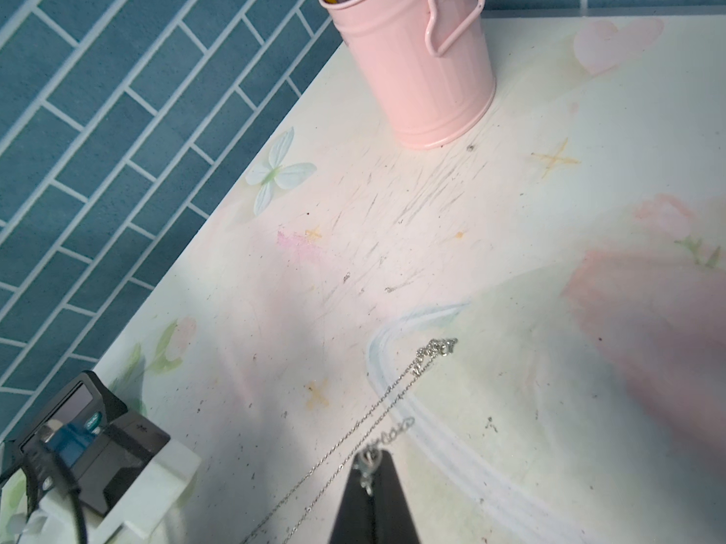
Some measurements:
I'm trying to figure out if pixel column 285, row 273 or pixel column 304, row 403 is closer to the camera. Which? Pixel column 304, row 403
how far between pixel column 431, row 257 and pixel column 491, row 83
I need it in inches. 5.4 in
Find the distance between pixel column 417, row 104 and the camera. I need it in inches. 9.6 in
Estimate the distance between the camera and pixel column 656, row 471. I need it in inches. 5.5 in
Range to pixel column 173, row 367, in inches? 13.0 in
what depth is pixel column 431, row 257 at
I need it in inches. 9.3 in
